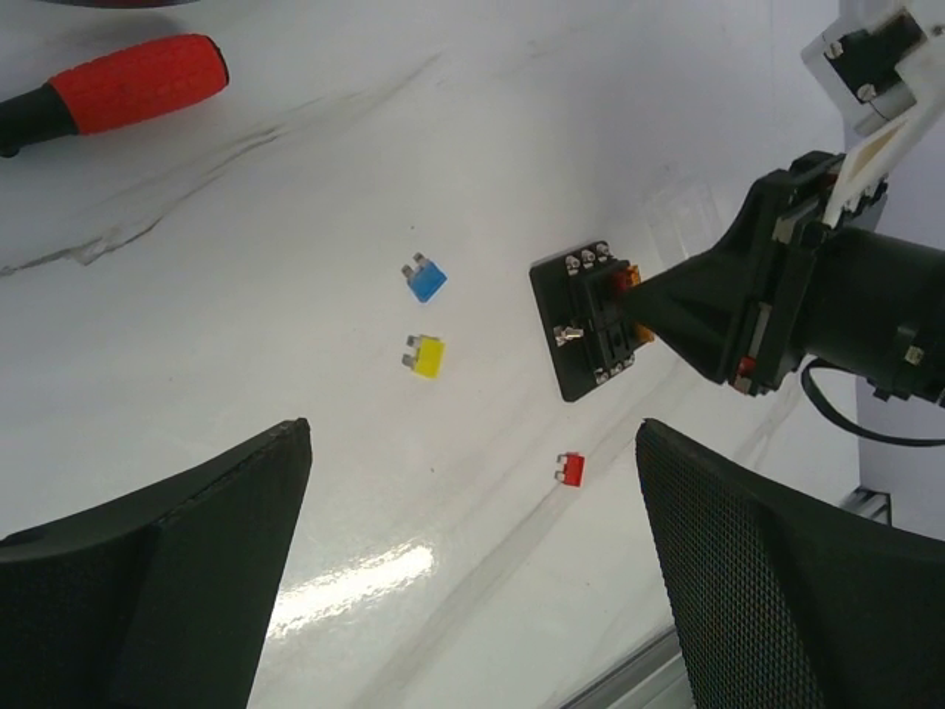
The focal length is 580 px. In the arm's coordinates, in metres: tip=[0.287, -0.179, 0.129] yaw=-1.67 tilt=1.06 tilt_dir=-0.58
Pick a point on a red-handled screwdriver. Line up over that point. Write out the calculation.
Red-handled screwdriver: pixel (139, 80)
Where the gripper would land: (276, 400)
Gap right in the picture ≈ -0.054 m
Gap up in the picture ≈ 0.112 m
Picture right, in the arm's axes = (cos(yaw), sin(yaw)) = (cos(-1.67), sin(-1.67)) = (-0.099, -0.995)
Picture up, in the arm's axes = (-sin(yaw), cos(yaw)) = (0.995, -0.099)
Move = gap right * picture right + gap up * picture up = -0.054 * (-0.099, -0.995) + 0.112 * (0.995, -0.099) = (0.117, 0.043) m
Target = tip + move = (0.287, -0.179) + (0.117, 0.043) = (0.404, -0.136) m
Distance to move = sqrt(0.117^2 + 0.043^2) = 0.125 m
Lined up to begin with (within 0.02 m)? 0.125 >= 0.02, so no
